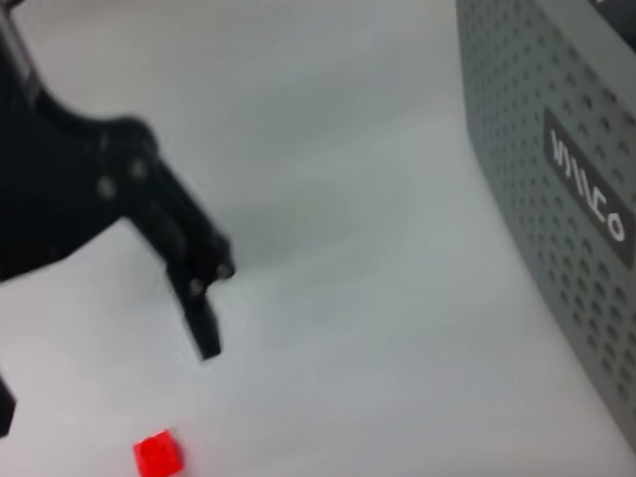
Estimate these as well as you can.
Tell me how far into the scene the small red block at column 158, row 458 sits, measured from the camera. Relative to the camera, the small red block at column 158, row 458 sits at a depth of 30.5 cm.
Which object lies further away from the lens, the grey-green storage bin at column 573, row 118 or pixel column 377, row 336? Between the grey-green storage bin at column 573, row 118 and pixel column 377, row 336, the object deeper in the scene is pixel column 377, row 336.
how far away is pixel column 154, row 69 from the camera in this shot The z-distance from the camera to pixel column 154, row 69 is 50.3 cm.
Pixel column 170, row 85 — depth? Pixel column 170, row 85 lies at roughly 48.7 cm from the camera.
